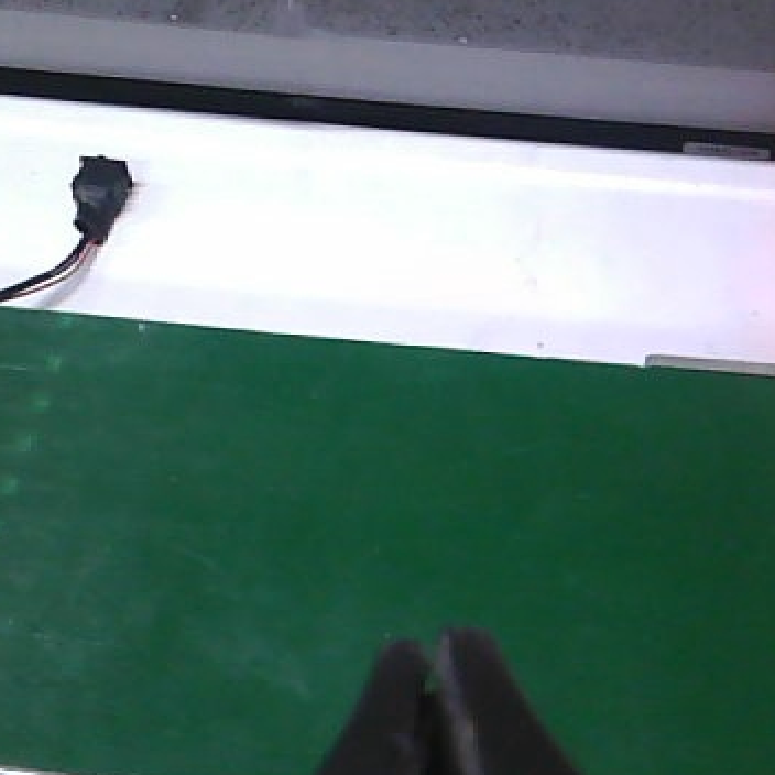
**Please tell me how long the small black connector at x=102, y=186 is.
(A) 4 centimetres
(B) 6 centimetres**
(A) 4 centimetres

